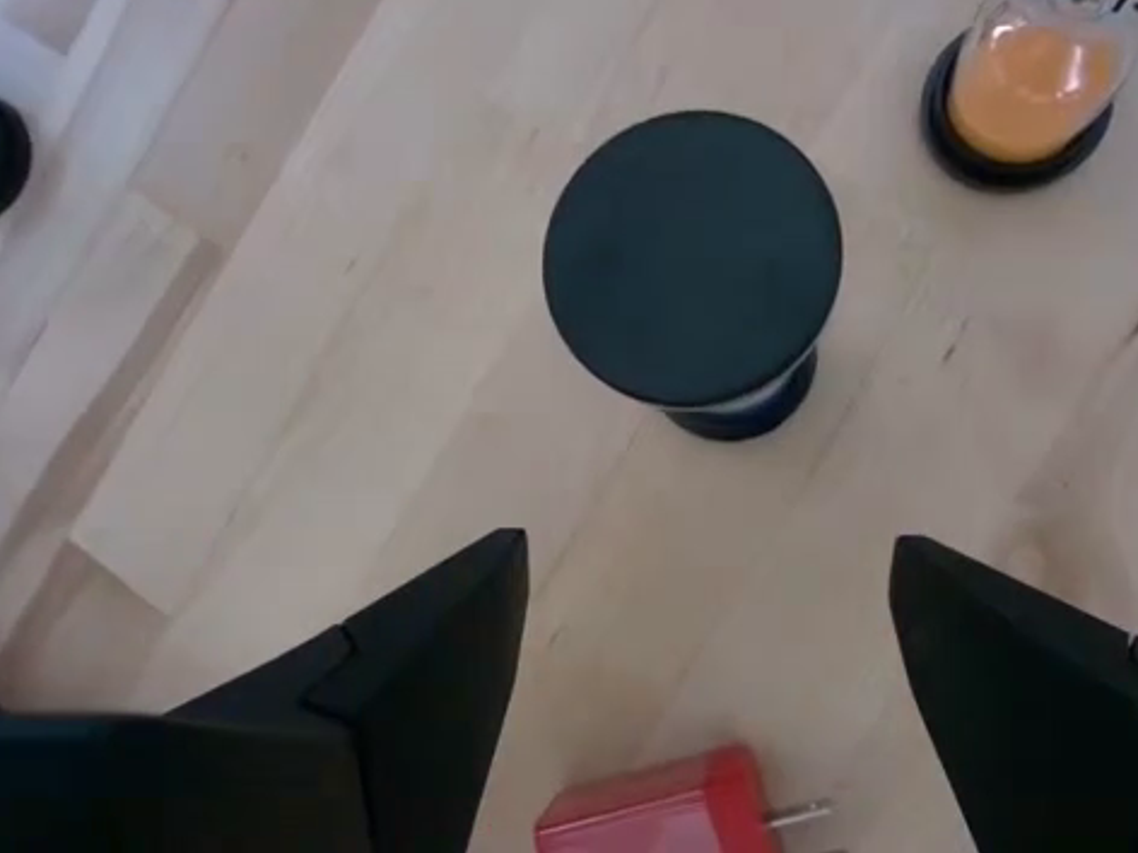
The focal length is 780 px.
- Grasp planning: width of the black-capped hourglass at [693, 266] in centimeters?
- That'd be about 4.5cm.
- How far away from the viewer does the black-capped hourglass at [693, 266] sit in centimeters?
- The camera is 11.9cm from the black-capped hourglass at [693, 266].
